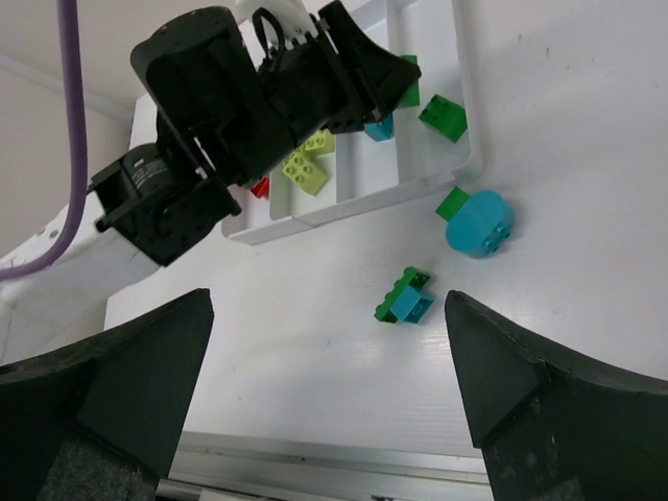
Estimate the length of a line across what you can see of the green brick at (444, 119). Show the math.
Actual size ≈ 3.4 cm
Opposite edges: (437, 132), (454, 103)
Size in pixels = √((454 - 437)² + (132 - 103)²) = 34 px
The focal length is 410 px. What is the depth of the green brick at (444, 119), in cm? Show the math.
Distance = focal length · actual size / size in pixels = 410 · 3.4 / 34 = 41.0 cm
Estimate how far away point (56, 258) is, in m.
0.249
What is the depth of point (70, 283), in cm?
27.1
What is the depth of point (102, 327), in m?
0.842
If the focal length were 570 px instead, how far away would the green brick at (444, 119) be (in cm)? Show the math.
Distance = focal length · actual size / size in pixels = 570 · 3.4 / 34 = 57.0 cm
